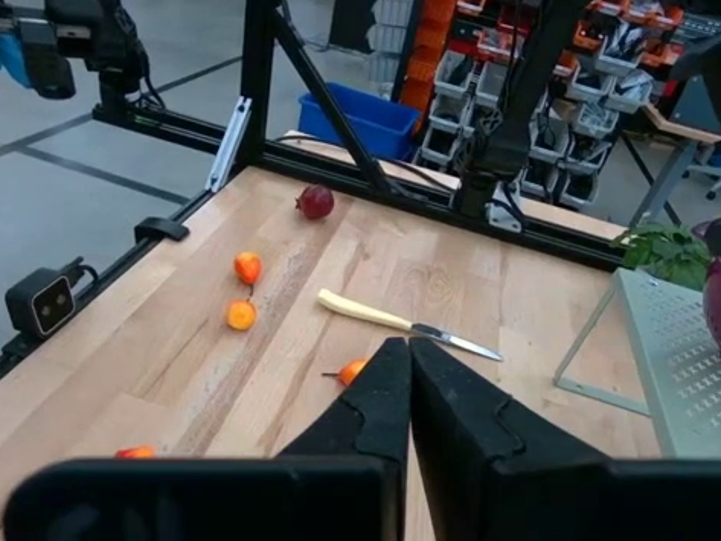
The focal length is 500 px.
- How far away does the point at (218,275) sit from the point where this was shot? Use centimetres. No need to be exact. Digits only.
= 57
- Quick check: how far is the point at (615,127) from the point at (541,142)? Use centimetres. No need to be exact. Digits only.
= 30
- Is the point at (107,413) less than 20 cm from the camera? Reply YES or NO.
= NO
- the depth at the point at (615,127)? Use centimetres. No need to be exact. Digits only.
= 213
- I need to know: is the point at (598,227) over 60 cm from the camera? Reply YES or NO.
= YES
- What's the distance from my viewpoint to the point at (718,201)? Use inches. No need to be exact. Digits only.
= 140
